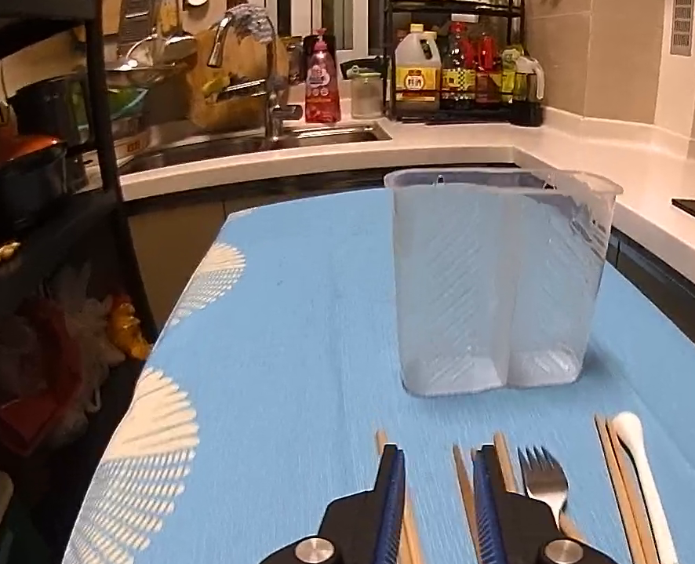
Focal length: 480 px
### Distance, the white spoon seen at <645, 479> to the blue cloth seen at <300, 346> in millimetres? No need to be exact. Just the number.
286

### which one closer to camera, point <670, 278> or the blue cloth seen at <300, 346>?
blue cloth seen at <300, 346>

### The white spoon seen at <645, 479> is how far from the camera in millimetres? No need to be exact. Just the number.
230

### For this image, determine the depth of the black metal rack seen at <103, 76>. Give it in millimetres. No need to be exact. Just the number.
768

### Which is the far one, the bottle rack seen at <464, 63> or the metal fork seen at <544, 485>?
bottle rack

